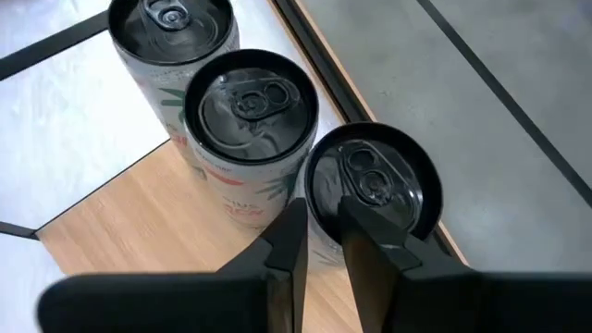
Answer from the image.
From the camera, how far is the spot at pixel column 259, row 222? Answer: 20.1 cm
Checking: how far is the spot at pixel column 527, row 155 from my camera right now? Answer: 135.1 cm
For this image, is the camera closer to the spot at pixel column 254, row 110 or not, when compared with the spot at pixel column 177, row 150? Answer: Yes
how far apart the spot at pixel column 265, row 99 and the spot at pixel column 523, row 184 Answer: 154.9 cm
How far is the spot at pixel column 265, row 99 from where the picture was taken? Answer: 12.4 cm
Looking at this photo, is the spot at pixel column 116, row 287 or the spot at pixel column 523, row 184 farther from where the picture was taken? Answer: The spot at pixel column 523, row 184
